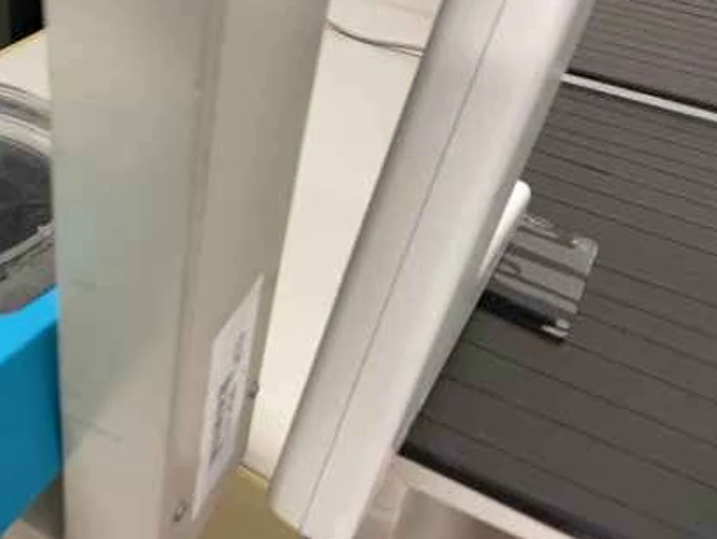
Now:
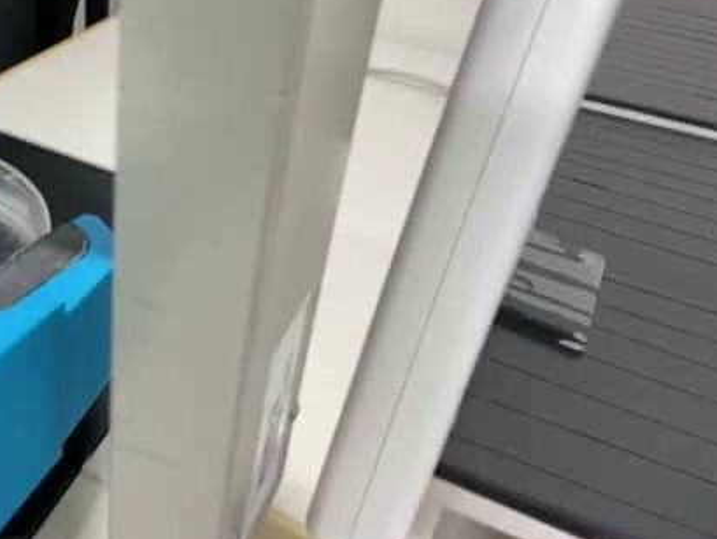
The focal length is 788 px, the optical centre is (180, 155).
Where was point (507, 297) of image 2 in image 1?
[492, 281]
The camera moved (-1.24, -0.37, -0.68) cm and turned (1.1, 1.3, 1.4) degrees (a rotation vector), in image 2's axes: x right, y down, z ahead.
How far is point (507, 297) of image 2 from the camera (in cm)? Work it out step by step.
In image 1: (492, 281)
Lens distortion: small
With the camera's turn undone = (492, 281) rotated by (-1.1, -1.3, -1.4) degrees = (476, 288)
Shift in x = 476 − 507 = -31 px
Pixels from centre = 476 − 180 = 296 px
Depth = (focal length × move right − pixels from centre × move ahead) ÷ shift = (788 × (-1.24) − 296 × (-0.68)) ÷ (-31) = (-977.12 − (-201.28)) ÷ (-31) = -775.84 ÷ (-31) = 25.0 cm
